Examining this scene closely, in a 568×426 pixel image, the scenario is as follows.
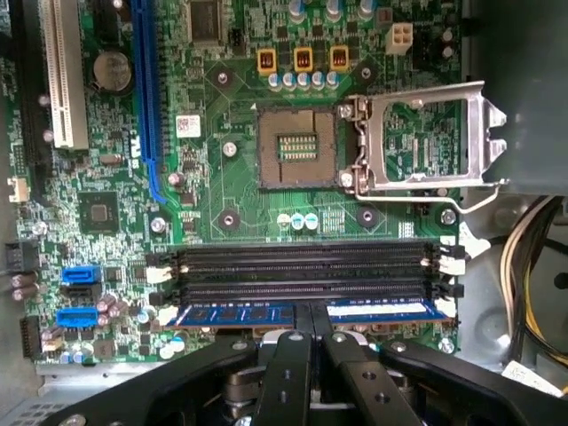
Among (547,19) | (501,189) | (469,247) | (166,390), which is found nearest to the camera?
(166,390)

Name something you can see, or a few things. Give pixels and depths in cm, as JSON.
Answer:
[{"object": "ram", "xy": [232, 314], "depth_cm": 17.7}, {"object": "green motherboard", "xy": [221, 191], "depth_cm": 18.9}, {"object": "open CPU socket", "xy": [298, 146], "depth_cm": 18.5}]

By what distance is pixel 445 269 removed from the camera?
0.18 metres

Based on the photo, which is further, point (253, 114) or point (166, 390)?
point (253, 114)

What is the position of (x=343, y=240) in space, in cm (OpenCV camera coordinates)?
(3.2, 1.3, 18.9)

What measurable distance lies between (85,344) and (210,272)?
87mm

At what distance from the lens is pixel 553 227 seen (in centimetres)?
19.6

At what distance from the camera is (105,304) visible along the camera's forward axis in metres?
0.18

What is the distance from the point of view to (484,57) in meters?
0.17

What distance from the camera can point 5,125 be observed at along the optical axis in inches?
7.37

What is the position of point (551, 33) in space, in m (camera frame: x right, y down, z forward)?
(0.100, -0.069, 0.130)

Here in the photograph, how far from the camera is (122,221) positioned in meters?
0.19

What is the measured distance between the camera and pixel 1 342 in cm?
18.5

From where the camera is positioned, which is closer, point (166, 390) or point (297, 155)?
point (166, 390)

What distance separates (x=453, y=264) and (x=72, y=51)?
219 mm

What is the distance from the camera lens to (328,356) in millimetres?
108

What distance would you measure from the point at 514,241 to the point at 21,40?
27.5 cm
